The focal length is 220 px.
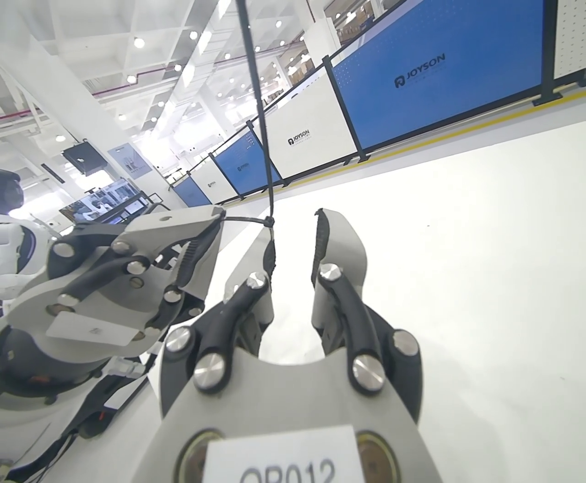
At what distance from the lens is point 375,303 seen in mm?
240

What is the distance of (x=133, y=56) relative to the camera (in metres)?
4.949

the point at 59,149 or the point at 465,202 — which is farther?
the point at 59,149

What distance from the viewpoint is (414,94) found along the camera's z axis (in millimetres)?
1807

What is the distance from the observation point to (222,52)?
5967mm

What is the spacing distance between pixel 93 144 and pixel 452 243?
5.823 meters

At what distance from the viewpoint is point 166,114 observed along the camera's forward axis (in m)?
5.981

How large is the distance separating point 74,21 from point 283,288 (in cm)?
679.7

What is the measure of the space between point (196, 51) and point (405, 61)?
21.092ft

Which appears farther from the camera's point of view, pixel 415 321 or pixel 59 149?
pixel 59 149

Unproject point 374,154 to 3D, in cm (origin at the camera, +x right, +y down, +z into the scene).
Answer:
(87.4, -83.4, 227.7)

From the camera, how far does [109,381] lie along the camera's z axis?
4.227 feet

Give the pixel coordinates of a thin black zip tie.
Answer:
(257,95)

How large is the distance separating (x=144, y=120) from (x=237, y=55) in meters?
3.398

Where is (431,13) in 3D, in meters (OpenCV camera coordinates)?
(0.977, -1.559, 1.481)

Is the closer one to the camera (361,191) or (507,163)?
(507,163)

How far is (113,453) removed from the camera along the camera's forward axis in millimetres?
1118

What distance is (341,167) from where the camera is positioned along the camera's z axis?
2544 mm
